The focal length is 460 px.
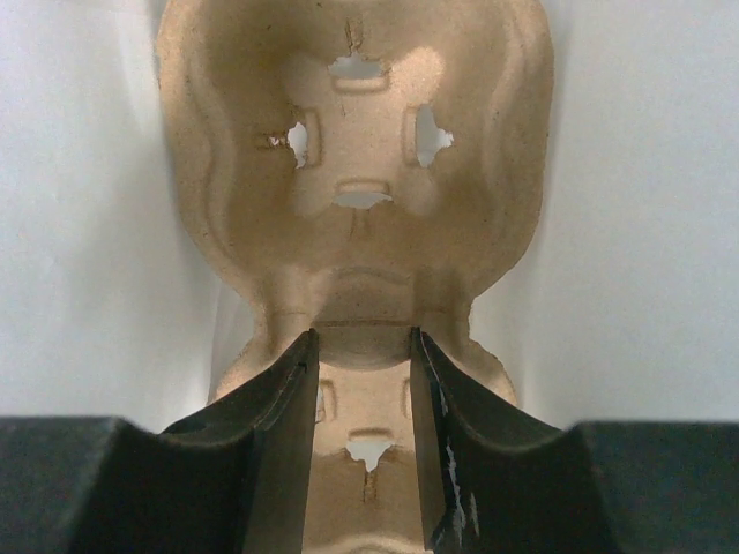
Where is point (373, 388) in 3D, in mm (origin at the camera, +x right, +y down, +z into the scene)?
(1, 36, 155)

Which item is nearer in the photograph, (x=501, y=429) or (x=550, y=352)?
(x=501, y=429)

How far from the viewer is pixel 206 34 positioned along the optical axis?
11.8cm

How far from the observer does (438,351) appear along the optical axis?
12.2 cm

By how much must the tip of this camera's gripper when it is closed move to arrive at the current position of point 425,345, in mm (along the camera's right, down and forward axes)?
(17, -2, -23)

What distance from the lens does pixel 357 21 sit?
4.99 inches

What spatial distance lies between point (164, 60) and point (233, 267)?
58 mm

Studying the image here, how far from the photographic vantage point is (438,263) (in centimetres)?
14.0

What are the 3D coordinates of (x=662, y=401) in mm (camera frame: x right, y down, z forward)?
(190, 78, 292)

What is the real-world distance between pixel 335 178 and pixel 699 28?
18.4 cm

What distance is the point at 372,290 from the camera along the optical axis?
13.9 cm

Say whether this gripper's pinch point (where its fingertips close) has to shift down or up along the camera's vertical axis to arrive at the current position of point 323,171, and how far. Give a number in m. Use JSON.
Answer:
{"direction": "up", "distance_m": 0.055}

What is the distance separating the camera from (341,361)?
142 millimetres

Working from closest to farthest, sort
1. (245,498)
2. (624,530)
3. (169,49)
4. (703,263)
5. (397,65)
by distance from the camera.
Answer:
(624,530) → (245,498) → (169,49) → (397,65) → (703,263)

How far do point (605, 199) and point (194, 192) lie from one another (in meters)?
0.203

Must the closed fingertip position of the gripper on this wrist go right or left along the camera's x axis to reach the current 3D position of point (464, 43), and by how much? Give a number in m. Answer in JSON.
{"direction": "right", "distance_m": 0.028}

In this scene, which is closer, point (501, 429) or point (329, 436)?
point (501, 429)

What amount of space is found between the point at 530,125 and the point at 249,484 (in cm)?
11.4

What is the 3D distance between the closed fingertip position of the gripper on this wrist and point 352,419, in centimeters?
2.9

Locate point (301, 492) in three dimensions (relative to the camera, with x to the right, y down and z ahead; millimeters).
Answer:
(-16, 49, 106)

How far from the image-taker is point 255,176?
0.138 meters

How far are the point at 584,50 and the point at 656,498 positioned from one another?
0.226 metres

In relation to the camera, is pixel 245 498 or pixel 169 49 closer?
pixel 245 498

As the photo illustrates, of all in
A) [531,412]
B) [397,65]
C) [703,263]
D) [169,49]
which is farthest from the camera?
[531,412]

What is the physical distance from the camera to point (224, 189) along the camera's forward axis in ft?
0.433

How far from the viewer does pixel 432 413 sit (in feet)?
0.307
